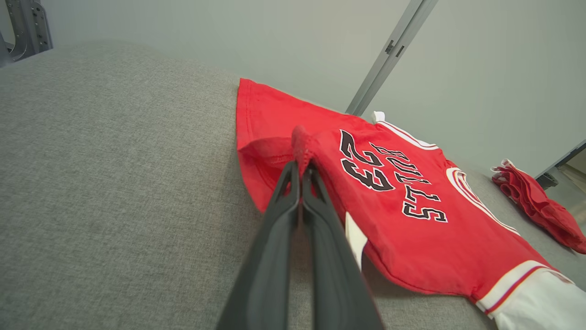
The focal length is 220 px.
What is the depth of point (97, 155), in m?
0.170
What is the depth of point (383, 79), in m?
0.693
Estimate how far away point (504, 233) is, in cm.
27.9
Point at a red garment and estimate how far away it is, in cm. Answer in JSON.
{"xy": [442, 249], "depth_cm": 22.6}
